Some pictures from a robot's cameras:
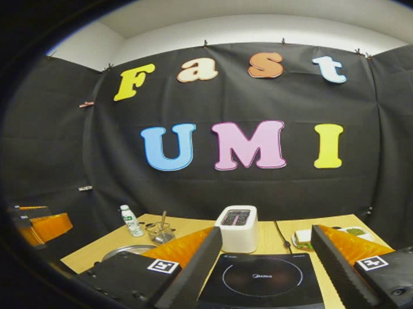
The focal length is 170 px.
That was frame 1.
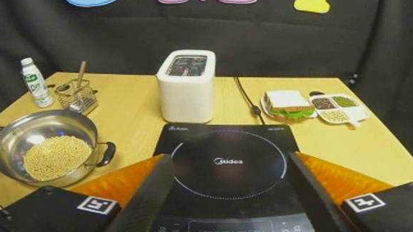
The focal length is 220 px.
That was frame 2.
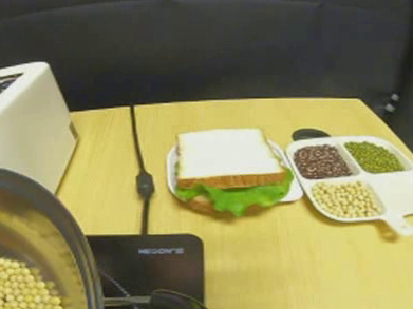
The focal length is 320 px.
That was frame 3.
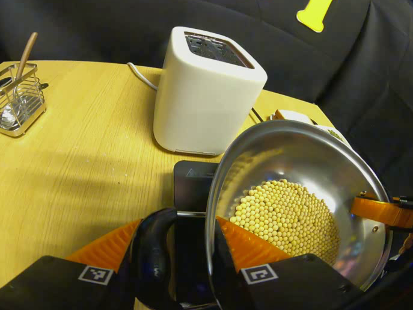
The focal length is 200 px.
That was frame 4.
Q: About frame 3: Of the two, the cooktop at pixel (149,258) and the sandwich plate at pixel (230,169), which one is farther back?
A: The sandwich plate.
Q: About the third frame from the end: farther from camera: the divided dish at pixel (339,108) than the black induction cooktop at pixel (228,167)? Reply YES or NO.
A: YES.
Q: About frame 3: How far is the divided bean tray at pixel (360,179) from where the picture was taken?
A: 30.9 cm.
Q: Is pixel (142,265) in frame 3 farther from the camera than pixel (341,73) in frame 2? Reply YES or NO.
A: NO.
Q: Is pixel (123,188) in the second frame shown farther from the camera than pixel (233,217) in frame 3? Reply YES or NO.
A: NO.
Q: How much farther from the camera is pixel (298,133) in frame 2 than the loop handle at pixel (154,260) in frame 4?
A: 37.4 cm.
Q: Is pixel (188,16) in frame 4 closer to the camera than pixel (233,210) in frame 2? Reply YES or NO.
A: NO.
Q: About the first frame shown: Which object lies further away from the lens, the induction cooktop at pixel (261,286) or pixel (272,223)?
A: Pixel (272,223).
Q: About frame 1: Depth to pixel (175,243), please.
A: 10.9 cm.
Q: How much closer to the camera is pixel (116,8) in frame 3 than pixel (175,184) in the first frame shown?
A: 44.9 cm.
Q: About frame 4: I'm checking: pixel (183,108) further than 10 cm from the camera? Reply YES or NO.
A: YES.
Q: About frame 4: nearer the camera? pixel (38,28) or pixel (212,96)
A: Pixel (212,96).
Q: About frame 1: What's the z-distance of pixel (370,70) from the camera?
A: 51.6 cm.
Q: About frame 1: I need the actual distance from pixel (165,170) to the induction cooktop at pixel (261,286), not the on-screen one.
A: 80.3 cm.
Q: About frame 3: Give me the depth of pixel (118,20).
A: 50.8 cm.
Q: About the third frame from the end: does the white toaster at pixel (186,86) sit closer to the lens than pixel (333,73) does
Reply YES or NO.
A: YES.
